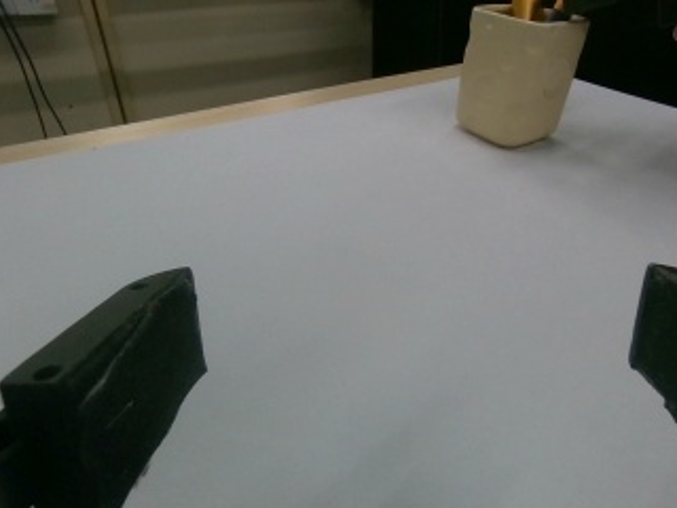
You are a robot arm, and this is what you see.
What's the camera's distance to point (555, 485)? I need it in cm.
Approximately 16.8cm
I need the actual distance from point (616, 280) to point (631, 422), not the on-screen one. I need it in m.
Approximately 0.104m
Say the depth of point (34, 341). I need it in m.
Approximately 0.223m
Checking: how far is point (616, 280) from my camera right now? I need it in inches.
Approximately 10.5in
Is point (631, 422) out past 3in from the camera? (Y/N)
Y
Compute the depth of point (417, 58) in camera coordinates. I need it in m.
Approximately 1.424m
